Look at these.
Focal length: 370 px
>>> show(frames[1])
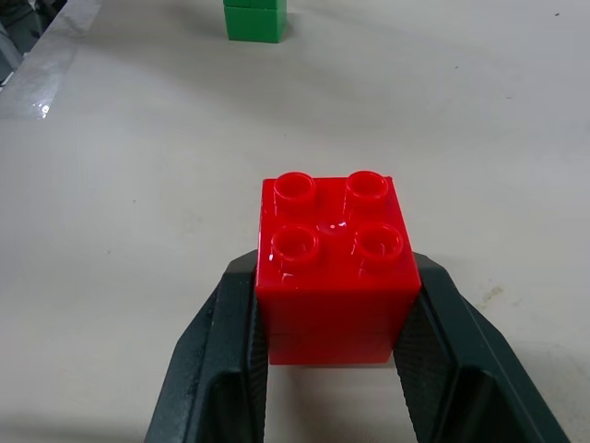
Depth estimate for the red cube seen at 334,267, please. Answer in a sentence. From the lens, the red cube seen at 334,267 is about 70 millimeters away.
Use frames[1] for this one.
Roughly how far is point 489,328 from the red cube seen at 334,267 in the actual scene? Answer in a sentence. Taking depth into account, point 489,328 and the red cube seen at 334,267 are 29 millimeters apart.
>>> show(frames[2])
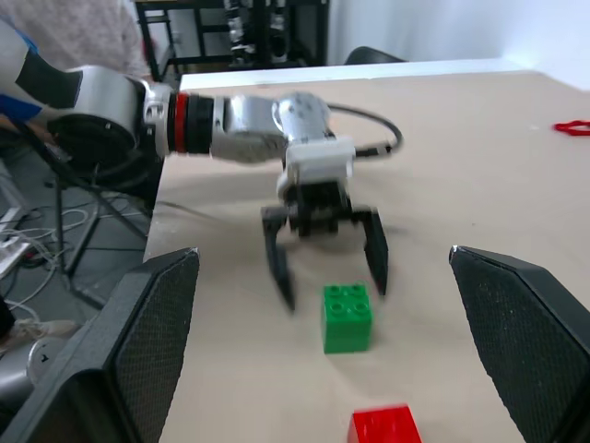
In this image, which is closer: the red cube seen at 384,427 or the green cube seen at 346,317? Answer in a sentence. Checking the red cube seen at 384,427 against the green cube seen at 346,317, the one with less depth is the red cube.
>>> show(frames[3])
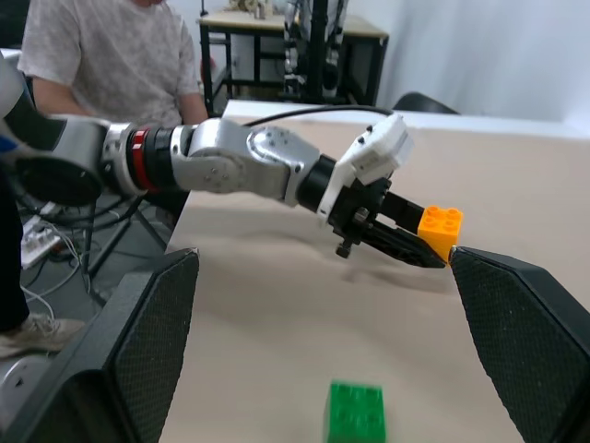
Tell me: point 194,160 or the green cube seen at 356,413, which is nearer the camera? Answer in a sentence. From the camera's viewpoint, the closer of point 194,160 and the green cube seen at 356,413 is the green cube seen at 356,413.
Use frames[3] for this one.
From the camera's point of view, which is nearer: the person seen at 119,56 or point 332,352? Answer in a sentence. The nearer to the camera, of the person seen at 119,56 and point 332,352, is point 332,352.
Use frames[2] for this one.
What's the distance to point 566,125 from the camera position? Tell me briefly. In camera coordinates, point 566,125 has a depth of 526 millimeters.
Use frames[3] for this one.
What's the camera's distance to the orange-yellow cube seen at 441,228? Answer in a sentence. The distance from the camera to the orange-yellow cube seen at 441,228 is 321 millimeters.
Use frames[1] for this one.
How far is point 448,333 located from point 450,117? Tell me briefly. The Euclidean distance from point 448,333 to point 450,117 measures 132 millimeters.
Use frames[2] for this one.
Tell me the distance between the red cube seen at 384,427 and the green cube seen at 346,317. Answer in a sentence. The red cube seen at 384,427 and the green cube seen at 346,317 sit about 66 millimeters from each other.
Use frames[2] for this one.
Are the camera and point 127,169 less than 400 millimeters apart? yes
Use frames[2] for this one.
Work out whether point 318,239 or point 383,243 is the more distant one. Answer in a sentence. In terms of distance to the camera, between point 318,239 and point 383,243 the larger belongs to point 318,239.
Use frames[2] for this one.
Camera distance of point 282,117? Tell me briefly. Point 282,117 lies at roughly 314 millimeters from the camera.
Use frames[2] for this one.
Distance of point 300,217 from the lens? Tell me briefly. Looking through the camera, point 300,217 is about 296 millimeters away.
